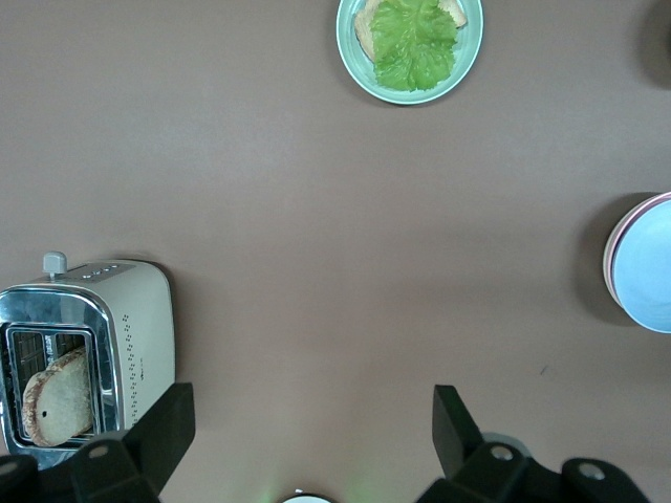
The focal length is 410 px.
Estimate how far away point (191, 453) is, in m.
0.699
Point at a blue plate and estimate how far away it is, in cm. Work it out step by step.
Pixel: (642, 264)
Endpoints: (642, 215), (642, 325)
Apparent span = 325 - 215 = 110 px
Real span: about 16.4 cm
Distance from the camera = focal length * real span / apparent span = 410 * 16.4 / 110 = 61.1 cm
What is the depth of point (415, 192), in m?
0.610
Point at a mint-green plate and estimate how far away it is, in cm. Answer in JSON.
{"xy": [469, 37], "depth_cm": 55.2}
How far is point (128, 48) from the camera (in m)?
0.584
